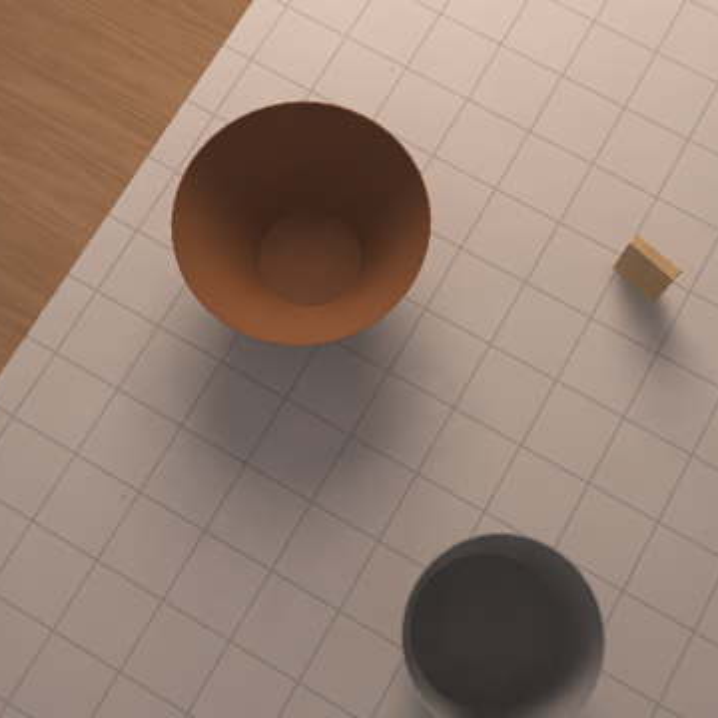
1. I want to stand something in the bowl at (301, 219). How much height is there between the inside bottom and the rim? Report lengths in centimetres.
about 7.4 cm
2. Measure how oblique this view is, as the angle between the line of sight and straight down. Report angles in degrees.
about 13°
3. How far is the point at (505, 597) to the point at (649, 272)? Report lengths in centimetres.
about 23.5 cm
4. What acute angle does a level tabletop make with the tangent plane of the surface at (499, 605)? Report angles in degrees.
about 0°
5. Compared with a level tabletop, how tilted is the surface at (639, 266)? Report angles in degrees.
about 89°
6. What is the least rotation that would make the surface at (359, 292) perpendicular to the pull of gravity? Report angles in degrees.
about 56°
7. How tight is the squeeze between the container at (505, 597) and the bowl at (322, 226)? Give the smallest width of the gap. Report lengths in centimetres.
about 14.2 cm
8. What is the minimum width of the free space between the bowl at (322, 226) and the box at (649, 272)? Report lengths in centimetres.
about 13.4 cm
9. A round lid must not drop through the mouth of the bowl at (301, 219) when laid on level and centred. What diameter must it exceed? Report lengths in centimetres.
about 16.3 cm
